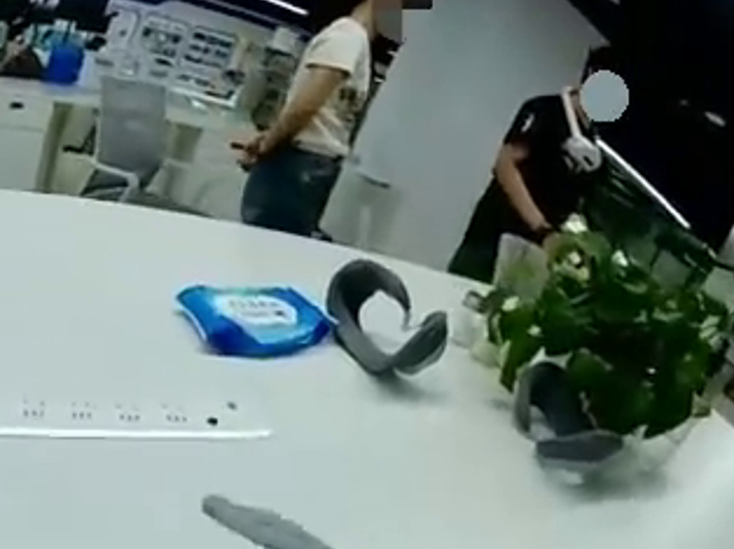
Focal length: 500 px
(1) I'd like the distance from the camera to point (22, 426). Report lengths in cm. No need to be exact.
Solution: Point (22, 426) is at a depth of 30 centimetres.
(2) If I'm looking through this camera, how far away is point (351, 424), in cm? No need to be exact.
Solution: The range from the camera to point (351, 424) is 49 centimetres.
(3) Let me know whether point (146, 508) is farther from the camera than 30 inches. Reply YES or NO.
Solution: NO
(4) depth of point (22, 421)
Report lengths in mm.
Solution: The camera is separated from point (22, 421) by 306 millimetres.
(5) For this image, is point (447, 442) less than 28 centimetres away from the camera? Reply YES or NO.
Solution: NO
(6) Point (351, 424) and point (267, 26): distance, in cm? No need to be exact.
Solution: The distance separating point (351, 424) and point (267, 26) is roughly 577 centimetres.
